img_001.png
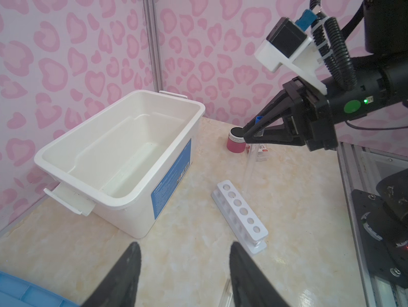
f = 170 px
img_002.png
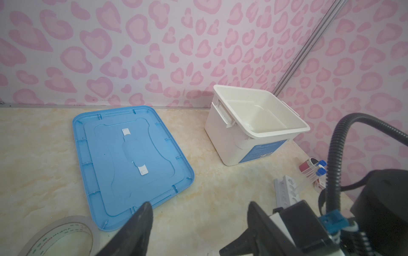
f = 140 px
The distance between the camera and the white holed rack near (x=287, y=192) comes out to 44.0 cm.
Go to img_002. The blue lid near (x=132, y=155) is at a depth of 40.0 cm.
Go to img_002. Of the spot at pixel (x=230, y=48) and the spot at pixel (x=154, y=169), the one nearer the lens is the spot at pixel (x=154, y=169).
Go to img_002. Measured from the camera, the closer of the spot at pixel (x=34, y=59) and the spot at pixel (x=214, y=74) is the spot at pixel (x=34, y=59).
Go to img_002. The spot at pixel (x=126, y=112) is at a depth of 50.3 cm.
